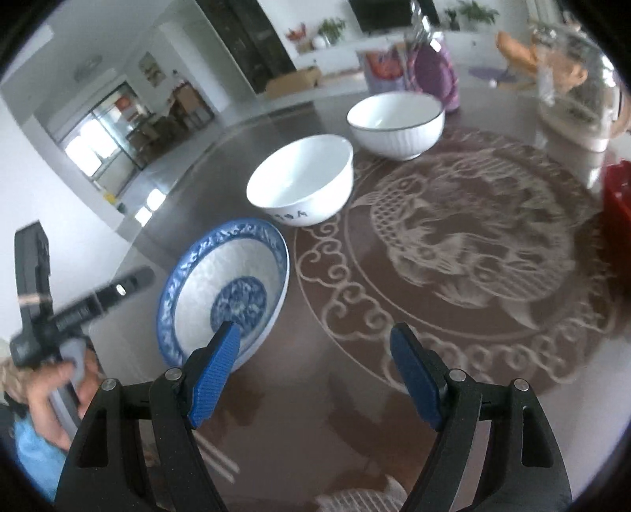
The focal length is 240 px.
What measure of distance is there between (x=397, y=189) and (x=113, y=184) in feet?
17.02

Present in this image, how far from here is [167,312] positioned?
210 millimetres

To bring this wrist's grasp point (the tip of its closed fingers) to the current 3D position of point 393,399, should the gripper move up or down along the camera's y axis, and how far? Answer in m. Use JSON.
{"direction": "down", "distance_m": 0.056}

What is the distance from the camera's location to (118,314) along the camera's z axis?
33.7 cm

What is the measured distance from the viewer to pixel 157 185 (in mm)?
2735

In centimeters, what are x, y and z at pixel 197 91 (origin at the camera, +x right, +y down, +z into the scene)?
(-194.5, -287.7, 304.6)

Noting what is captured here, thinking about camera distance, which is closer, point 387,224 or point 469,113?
point 387,224

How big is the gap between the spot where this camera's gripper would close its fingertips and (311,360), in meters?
0.06

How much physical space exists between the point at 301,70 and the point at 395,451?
9.951ft

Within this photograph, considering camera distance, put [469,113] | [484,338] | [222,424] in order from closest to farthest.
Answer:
1. [484,338]
2. [222,424]
3. [469,113]

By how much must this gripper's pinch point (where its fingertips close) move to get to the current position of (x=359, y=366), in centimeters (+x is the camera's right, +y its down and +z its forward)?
(3.2, 3.8, 3.1)

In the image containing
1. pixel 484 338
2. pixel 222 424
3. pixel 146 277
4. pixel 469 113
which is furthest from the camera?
pixel 469 113

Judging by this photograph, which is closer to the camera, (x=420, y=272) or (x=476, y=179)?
(x=420, y=272)

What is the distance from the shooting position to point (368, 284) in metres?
0.19

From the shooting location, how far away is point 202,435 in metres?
0.17

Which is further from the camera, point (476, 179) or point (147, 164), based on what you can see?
point (147, 164)

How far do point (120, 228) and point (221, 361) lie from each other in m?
3.45

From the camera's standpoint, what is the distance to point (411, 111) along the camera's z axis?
9.52 inches

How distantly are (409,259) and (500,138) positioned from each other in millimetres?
232

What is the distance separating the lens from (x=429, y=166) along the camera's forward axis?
23.8cm

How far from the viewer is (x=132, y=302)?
0.33m

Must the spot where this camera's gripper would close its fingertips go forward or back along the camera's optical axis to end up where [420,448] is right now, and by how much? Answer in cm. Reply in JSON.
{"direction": "back", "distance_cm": 2.0}

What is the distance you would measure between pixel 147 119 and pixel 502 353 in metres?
5.43

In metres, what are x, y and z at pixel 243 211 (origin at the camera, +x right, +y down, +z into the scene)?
(-0.096, -0.069, 0.324)

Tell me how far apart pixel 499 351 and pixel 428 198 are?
155 millimetres

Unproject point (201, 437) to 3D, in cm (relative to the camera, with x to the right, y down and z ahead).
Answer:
(-10.3, 16.5, 16.5)

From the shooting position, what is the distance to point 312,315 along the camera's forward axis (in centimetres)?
19.7
